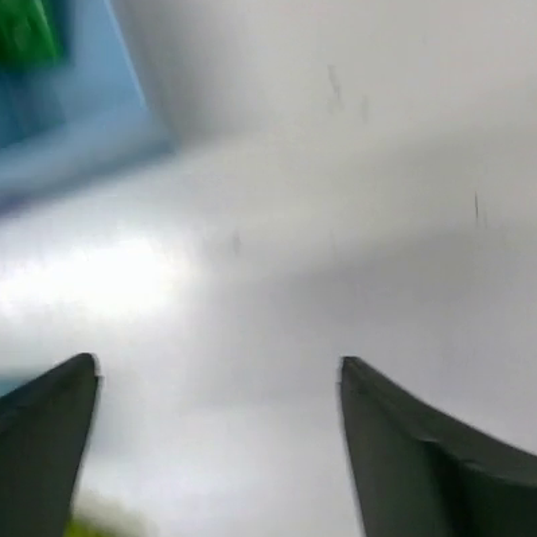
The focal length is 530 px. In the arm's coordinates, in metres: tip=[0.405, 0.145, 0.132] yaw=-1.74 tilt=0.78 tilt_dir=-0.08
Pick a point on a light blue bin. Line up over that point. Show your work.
Light blue bin: at (30, 109)
Going straight down, the gripper lands at: (247, 317)
Offset right in the picture ≈ -0.104 m
Offset up in the picture ≈ 0.101 m
Picture right, in the arm's axes = (cos(yaw), sin(yaw)) = (cos(-1.74), sin(-1.74)) = (-0.168, -0.986)
Picture up, in the arm's axes = (-sin(yaw), cos(yaw)) = (0.986, -0.168)
Move = offset right × picture right + offset up × picture up = -0.104 × (-0.168, -0.986) + 0.101 × (0.986, -0.168) = (0.117, 0.086) m
New position = tip + move = (0.405, 0.145) + (0.117, 0.086) = (0.522, 0.231) m
Length of the move = √(0.117² + 0.086²) = 0.145 m
Already lined up (within 0.02 m)? 0.145 ≥ 0.02, so no
